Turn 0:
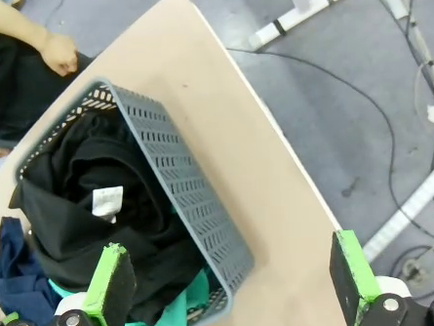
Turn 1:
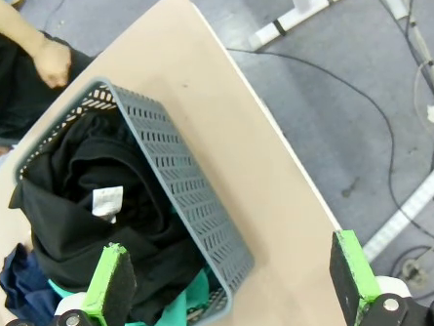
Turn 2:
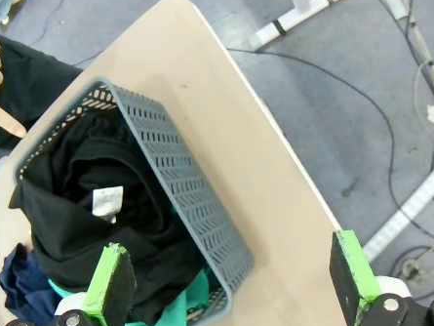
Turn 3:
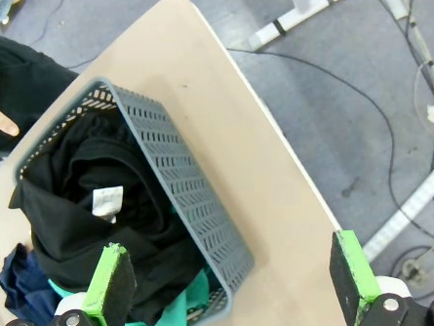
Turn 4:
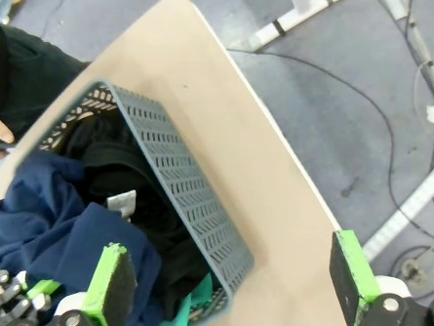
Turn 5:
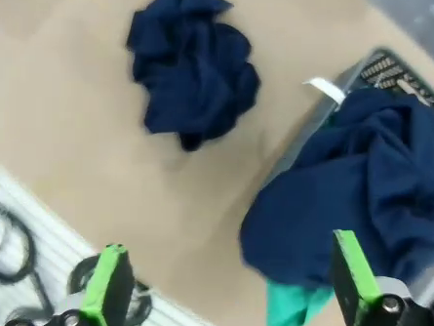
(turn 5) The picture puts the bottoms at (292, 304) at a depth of 14.5 inches.
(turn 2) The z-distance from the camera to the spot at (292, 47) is 50.9 inches.
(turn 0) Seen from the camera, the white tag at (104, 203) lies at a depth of 14.6 inches.
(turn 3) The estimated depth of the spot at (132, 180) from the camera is 15.2 inches.
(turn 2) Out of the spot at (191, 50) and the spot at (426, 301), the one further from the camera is the spot at (426, 301).
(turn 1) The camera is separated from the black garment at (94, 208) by 14.6 inches.
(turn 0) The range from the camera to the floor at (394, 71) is 45.6 inches.
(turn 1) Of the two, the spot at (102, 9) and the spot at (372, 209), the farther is the spot at (102, 9).
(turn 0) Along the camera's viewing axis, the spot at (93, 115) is 15.7 inches out.
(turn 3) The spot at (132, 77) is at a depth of 20.4 inches.
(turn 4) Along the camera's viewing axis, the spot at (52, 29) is 68.7 inches out.
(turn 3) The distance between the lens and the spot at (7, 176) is 25.2 inches.
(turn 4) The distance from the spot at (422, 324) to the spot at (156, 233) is 12.6 inches.
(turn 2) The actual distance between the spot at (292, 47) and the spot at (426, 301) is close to 44.0 inches.
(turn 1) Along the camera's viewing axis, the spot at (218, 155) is 18.6 inches out.
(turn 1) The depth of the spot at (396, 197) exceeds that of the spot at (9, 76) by 19.4 inches.
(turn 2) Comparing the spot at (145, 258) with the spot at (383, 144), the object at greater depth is the spot at (383, 144).
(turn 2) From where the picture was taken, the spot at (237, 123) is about 18.1 inches away.
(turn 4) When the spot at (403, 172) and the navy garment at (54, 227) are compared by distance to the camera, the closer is the navy garment at (54, 227).
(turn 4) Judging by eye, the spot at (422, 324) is 3.3 inches from the camera.
